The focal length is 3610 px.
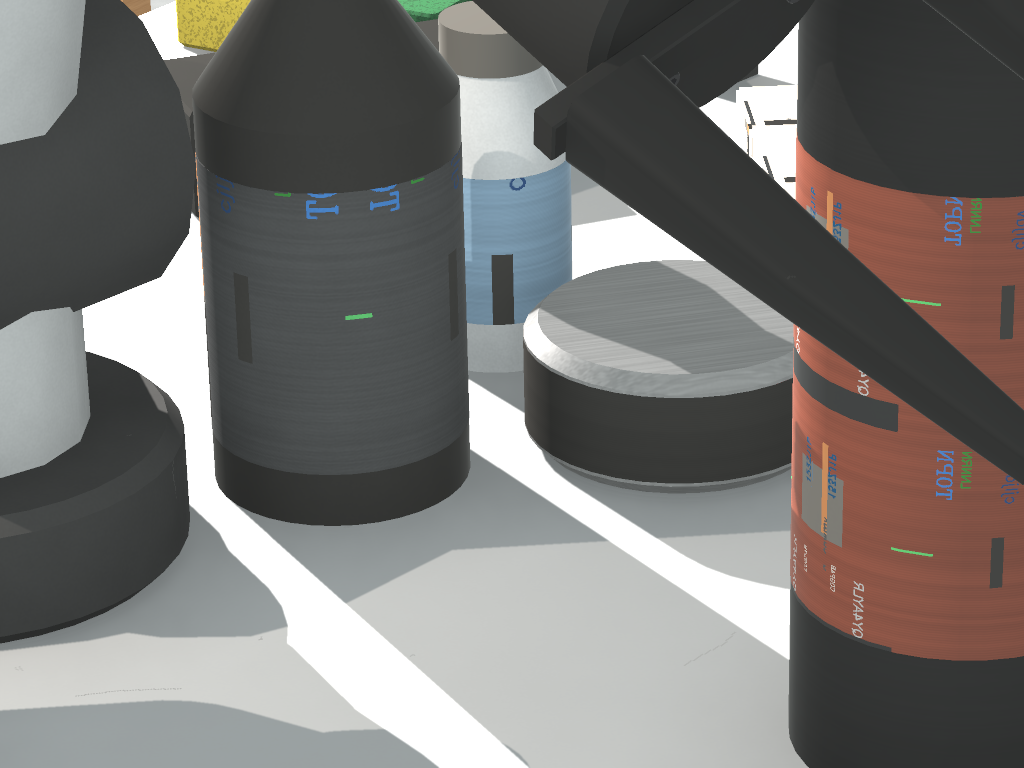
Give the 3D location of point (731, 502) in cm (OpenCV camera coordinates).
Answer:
(5.8, 3.1, 95.8)

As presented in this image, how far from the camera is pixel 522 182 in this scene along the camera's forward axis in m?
1.012

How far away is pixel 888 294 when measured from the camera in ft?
2.128

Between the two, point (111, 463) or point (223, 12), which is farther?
point (223, 12)

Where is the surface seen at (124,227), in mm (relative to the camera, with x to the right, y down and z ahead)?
(-96, -39, 893)

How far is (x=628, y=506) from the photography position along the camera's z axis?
0.957 m

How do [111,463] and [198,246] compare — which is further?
[198,246]

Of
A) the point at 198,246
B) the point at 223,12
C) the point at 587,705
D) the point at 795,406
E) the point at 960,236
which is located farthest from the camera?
the point at 223,12

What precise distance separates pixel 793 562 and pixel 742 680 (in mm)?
57

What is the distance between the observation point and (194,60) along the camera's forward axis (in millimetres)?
1173

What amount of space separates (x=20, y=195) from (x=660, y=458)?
0.631 feet

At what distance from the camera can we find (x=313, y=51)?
0.907 metres

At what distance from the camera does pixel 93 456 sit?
91.1cm

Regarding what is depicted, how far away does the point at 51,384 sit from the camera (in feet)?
2.962

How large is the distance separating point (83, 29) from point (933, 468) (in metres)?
0.249

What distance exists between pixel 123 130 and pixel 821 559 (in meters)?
0.208

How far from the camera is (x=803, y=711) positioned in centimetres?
83.2

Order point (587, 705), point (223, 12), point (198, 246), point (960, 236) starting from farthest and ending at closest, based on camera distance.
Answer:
point (223, 12) → point (198, 246) → point (587, 705) → point (960, 236)

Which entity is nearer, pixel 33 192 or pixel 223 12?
pixel 33 192

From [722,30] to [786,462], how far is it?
292 millimetres

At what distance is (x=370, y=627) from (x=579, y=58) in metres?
0.255

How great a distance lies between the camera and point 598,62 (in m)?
0.679

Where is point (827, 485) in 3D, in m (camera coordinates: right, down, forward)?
(0.070, 0.022, 0.798)
